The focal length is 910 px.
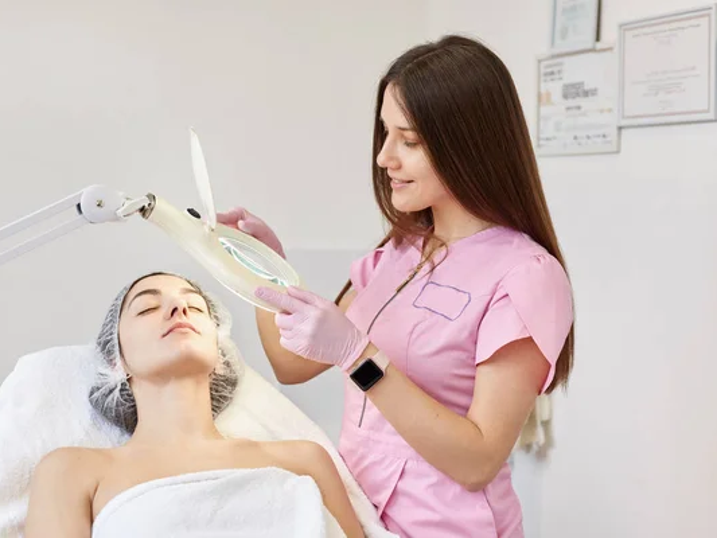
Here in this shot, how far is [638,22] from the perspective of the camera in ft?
7.01

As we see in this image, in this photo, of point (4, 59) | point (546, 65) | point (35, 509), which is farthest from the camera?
point (546, 65)

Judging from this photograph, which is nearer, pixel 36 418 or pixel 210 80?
pixel 36 418

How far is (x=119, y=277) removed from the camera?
7.20 feet

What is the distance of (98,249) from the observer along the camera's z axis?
2.16m

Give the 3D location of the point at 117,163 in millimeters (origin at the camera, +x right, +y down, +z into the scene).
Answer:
(-575, -252, 2177)

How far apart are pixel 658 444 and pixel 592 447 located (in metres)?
0.22

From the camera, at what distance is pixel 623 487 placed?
224 cm

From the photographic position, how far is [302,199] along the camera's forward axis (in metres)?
2.50

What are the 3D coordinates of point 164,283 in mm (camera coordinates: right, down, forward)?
(-369, 27, 1736)

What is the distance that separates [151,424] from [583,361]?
118 centimetres

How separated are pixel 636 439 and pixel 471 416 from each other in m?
0.99

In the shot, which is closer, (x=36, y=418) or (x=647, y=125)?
(x=36, y=418)

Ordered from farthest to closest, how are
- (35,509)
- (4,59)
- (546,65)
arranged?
(546,65) > (4,59) > (35,509)

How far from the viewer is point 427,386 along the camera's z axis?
4.83 feet

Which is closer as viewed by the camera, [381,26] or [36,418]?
[36,418]

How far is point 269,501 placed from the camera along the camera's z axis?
1439 mm

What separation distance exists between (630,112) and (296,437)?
3.64ft

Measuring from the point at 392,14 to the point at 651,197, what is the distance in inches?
38.4

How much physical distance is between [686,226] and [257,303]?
1.18m

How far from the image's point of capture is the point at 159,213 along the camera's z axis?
1233 mm

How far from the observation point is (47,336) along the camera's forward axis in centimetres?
210

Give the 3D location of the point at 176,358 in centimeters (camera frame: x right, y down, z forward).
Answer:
(-32, 16, 162)
